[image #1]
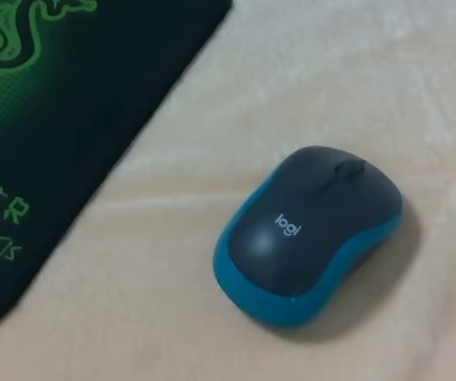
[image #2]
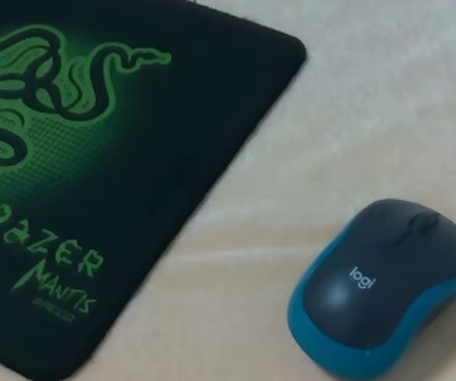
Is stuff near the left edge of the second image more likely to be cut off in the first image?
yes
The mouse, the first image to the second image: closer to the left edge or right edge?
right edge
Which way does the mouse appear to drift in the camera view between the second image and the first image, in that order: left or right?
left
